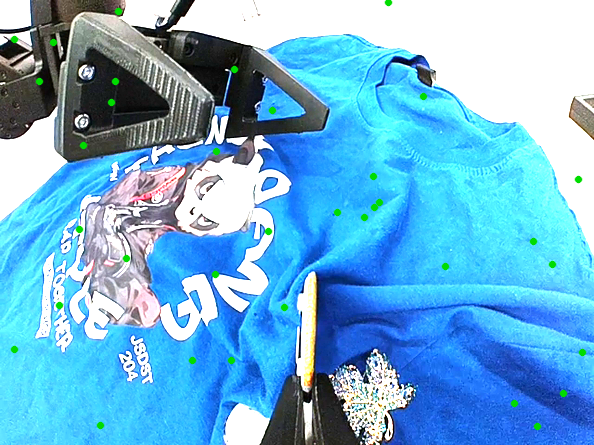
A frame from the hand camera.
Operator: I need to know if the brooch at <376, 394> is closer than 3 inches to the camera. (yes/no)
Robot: no
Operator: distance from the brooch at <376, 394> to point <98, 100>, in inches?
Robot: roughly 6.4 inches
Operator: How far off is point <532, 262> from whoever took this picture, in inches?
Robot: About 5.1 inches.
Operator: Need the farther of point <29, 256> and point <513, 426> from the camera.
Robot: Looks like point <29, 256>.
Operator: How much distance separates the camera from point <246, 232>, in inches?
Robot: It's roughly 7.3 inches from the lens.
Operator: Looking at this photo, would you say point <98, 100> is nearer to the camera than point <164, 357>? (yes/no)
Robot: yes
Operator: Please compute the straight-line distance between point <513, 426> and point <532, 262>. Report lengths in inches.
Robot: Estimated: 3.2 inches.
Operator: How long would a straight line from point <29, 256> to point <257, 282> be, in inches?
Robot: Around 10.6 inches.
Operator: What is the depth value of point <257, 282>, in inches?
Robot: About 6.4 inches.
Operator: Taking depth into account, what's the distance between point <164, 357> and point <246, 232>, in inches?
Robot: Roughly 3.4 inches in a straight line.
